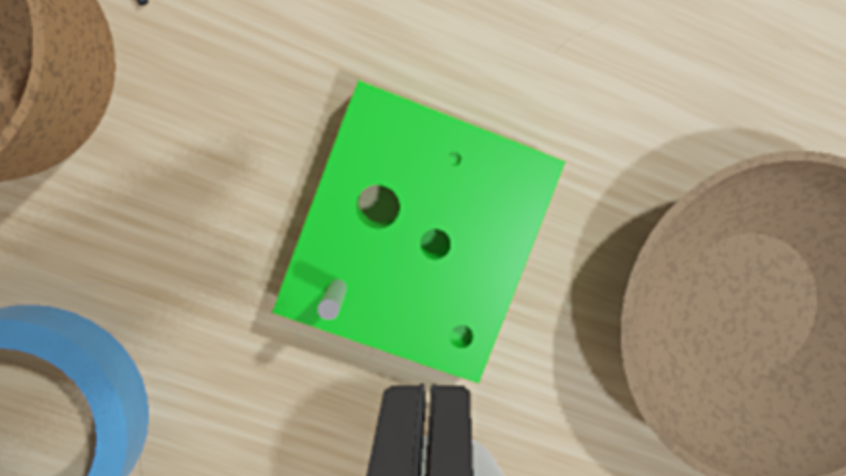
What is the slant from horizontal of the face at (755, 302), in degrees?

about 0 degrees

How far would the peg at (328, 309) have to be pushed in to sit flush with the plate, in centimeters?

about 4 cm

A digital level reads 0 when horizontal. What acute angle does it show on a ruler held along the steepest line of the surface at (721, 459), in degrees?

about 56 degrees

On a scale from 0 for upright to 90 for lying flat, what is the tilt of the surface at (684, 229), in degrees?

about 46 degrees

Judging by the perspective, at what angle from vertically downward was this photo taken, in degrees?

about 8 degrees

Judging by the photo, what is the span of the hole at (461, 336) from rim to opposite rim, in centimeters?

about 1 cm

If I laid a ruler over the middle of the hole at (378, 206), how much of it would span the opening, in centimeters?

about 2 cm

